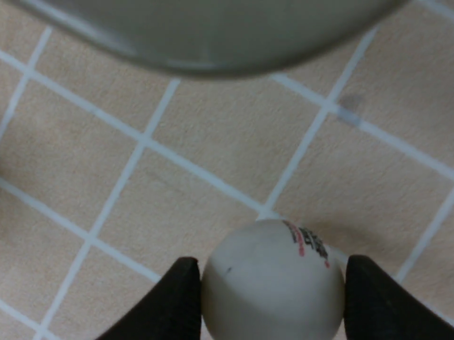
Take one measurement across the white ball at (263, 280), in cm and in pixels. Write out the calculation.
Actual size ≈ 3.6 cm
Edge pixels: (202, 280), (343, 280)
Size in pixels = 343 − 202 = 141 px
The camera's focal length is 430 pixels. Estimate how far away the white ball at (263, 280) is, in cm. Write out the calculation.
Distance = focal length × actual size ÷ size in pixels = 430 × 3.6 ÷ 141 = 11.0 cm
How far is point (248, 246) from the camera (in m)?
0.110
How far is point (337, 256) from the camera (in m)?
0.140
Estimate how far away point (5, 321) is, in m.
0.157
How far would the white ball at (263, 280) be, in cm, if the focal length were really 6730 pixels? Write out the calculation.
Distance = focal length × actual size ÷ size in pixels = 6730 × 3.6 ÷ 141 = 171.8 cm
